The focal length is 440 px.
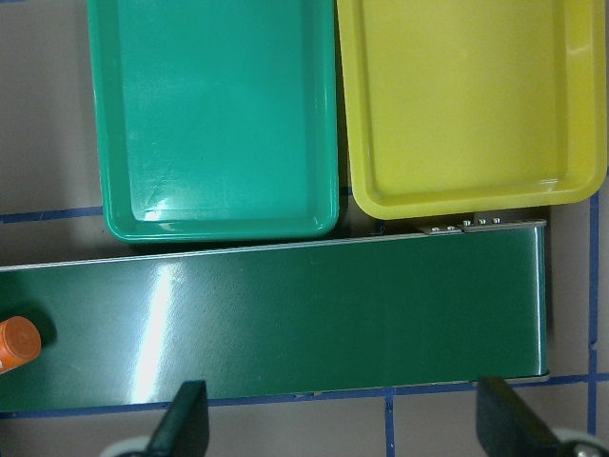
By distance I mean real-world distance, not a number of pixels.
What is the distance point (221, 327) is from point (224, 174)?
165 mm

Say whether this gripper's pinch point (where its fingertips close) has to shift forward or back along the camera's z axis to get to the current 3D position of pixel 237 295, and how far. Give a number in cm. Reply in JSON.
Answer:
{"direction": "forward", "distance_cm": 27.8}

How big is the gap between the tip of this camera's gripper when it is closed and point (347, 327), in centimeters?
28.3

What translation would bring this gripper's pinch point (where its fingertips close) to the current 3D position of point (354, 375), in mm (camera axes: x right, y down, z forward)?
(36, 90, 284)

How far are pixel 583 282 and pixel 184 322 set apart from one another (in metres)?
0.44

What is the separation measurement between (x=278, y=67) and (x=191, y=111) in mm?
106

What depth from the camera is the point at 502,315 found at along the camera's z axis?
0.43 meters

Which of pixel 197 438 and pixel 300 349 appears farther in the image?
pixel 300 349

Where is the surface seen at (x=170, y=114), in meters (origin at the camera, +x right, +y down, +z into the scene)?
(-0.148, -0.124, 0.483)

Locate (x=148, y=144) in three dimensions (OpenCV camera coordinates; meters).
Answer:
(-0.173, -0.093, 0.487)

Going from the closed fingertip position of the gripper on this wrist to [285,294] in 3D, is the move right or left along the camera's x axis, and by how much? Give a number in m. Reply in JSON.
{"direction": "left", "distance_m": 0.032}

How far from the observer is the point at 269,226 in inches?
19.17

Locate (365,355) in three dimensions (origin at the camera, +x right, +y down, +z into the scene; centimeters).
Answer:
(5.9, 12.7, 44.1)

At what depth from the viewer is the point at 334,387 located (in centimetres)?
44.8

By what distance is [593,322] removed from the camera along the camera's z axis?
19.86 inches

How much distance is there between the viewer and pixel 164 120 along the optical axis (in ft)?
1.59

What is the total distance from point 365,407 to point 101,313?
31.3 cm

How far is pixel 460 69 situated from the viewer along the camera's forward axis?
1.548ft

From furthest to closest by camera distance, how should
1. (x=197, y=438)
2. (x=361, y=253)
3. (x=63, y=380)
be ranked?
(x=63, y=380) → (x=361, y=253) → (x=197, y=438)

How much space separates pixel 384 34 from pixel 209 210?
0.27m

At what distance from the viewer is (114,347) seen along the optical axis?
0.45 m

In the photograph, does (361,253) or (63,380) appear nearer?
(361,253)

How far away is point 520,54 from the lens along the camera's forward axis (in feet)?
1.53

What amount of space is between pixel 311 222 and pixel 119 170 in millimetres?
217

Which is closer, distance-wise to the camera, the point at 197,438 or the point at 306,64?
the point at 197,438

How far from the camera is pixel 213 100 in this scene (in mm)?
481

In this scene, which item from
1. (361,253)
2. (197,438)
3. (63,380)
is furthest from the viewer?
(63,380)
